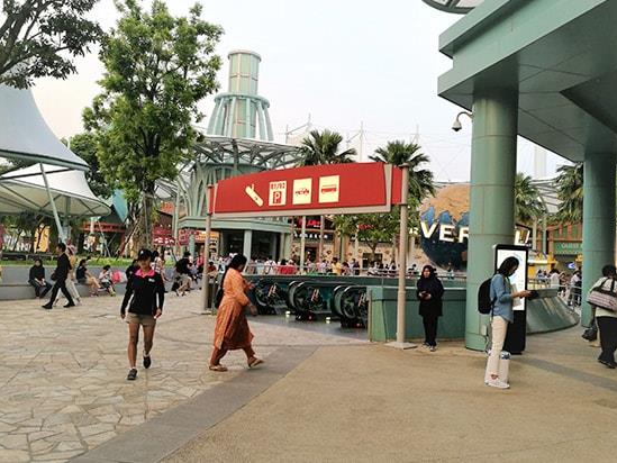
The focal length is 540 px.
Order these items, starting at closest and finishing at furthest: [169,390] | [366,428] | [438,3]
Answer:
1. [366,428]
2. [169,390]
3. [438,3]

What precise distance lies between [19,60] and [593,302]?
400 inches

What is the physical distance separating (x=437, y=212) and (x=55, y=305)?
76.1ft

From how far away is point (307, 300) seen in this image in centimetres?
1439

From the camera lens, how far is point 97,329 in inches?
439

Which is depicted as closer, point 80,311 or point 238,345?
point 238,345

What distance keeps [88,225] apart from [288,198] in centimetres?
6691

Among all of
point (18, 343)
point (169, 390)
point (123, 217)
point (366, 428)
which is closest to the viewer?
point (366, 428)

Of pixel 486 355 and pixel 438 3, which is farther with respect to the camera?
pixel 438 3

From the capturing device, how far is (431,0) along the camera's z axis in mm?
12460

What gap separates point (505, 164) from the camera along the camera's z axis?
9.76 meters

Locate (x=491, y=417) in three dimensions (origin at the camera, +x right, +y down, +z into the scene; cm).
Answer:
(188, 191, 555)

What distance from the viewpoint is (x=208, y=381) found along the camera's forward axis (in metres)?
6.93

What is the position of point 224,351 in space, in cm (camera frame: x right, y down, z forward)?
(-116, 165, 749)

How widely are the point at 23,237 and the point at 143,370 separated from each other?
5639 centimetres

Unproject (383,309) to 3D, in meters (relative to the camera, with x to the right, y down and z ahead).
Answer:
(1.47, 1.53, 10.58)

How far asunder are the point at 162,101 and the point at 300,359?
48.8 ft

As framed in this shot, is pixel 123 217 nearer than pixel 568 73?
No

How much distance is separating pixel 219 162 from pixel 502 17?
42.1 metres

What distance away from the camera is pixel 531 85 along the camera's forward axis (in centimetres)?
967

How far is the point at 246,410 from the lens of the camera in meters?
5.69

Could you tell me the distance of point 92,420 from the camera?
518 centimetres

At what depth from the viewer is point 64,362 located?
7813mm
